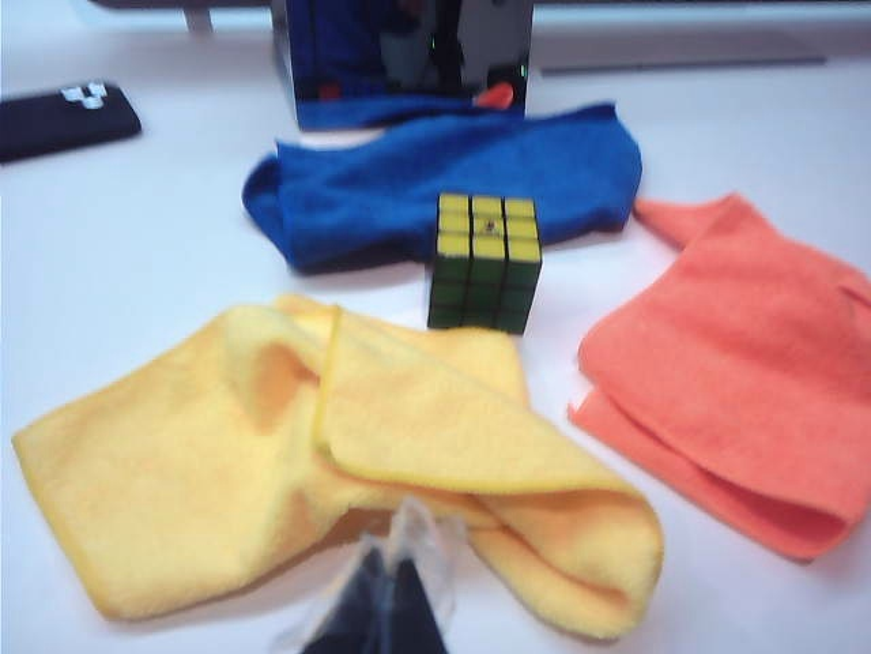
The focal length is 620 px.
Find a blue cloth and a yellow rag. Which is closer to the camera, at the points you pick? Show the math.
Blue cloth: at (351, 207), depth: about 38.2 cm
Yellow rag: at (301, 414), depth: about 27.1 cm
Compare the depths: 27.1 < 38.2
Answer: yellow rag
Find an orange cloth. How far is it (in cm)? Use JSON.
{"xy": [730, 374], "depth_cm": 34.4}
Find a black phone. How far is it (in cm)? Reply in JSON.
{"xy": [71, 116], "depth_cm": 46.1}
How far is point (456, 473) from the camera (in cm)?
24.2
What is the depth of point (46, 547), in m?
0.25
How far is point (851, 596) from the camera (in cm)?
26.6
